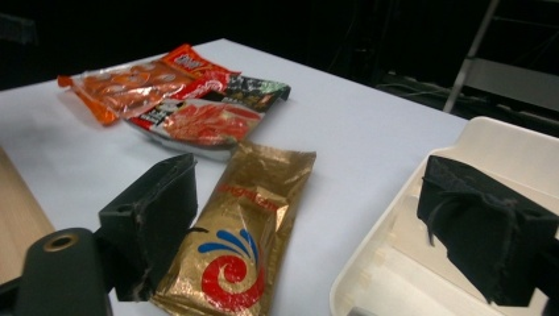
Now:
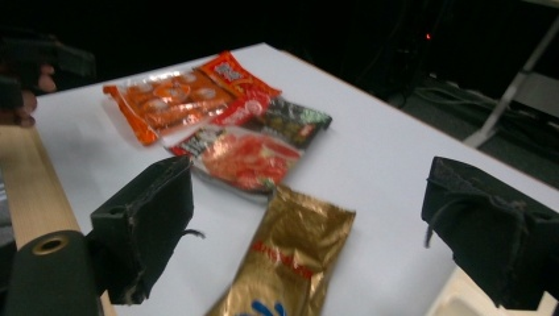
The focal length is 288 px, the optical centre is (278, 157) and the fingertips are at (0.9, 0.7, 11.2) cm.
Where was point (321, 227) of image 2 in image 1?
[284, 171]
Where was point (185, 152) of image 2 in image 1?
[145, 122]
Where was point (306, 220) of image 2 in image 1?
[269, 167]
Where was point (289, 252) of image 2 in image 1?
[252, 188]
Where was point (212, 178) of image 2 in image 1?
[174, 140]
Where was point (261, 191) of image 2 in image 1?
[223, 145]
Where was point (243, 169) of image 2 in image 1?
[204, 128]
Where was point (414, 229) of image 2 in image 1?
[375, 170]
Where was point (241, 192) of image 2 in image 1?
[203, 150]
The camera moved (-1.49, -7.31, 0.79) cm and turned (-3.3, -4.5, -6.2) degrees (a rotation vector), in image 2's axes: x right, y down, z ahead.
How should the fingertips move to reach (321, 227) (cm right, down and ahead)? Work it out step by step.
Same point in image 1: (284, 171)
Lens distortion: small
Corrected for the turn = (284, 171) rotated by (3.3, 4.5, 6.2) degrees = (306, 156)
Disparity in y = 156 - 227 = -71 px
Pixels from centre = 156 - 157 = -1 px
Depth = (focal length × move down - pixels from centre × move ahead) / disparity = (288 × (-7.31) - (-1) × 0.79) / (-71) = (-2105.28 - (-0.79)) / (-71) = -2104.49 / (-71) = 29.6 cm
Right of the camera = (x - centre x) × depth / focal length = (321 - 278) × 29.6 / 288 = 4.4 cm
Down from the camera = (y - centre y) × depth / focal length = (227 - 157) × 29.6 / 288 = 7.2 cm
Offset = (right, down, depth) - fingertips = (4.4, 7.2, 29.6) - (0.9, 0.7, 11.2) = (3.5, 6.5, 18.4) cm
Between the fingers? no
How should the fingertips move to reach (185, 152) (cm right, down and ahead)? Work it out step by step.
Same point in image 1: (145, 122)
Lens distortion: small
Corrected for the turn = (145, 122) rotated by (3.3, 4.5, 6.2) degrees = (176, 94)
Disparity in y = 94 - 152 = -58 px
Pixels from centre = 94 - 157 = -63 px
Depth = (focal length × move down - pixels from centre × move ahead) / disparity = (288 × (-7.31) - (-63) × 0.79) / (-58) = (-2105.28 - (-49.77)) / (-58) = -2055.51 / (-58) = 35.4 cm
Right of the camera ≈ -11.6 cm
Down from the camera ≈ -0.7 cm
Offset = (right, down, depth) - fingertips = (-11.6, -0.7, 35.4) - (0.9, 0.7, 11.2) = (-12.5, -1.4, 24.2) cm
Between the fingers? no
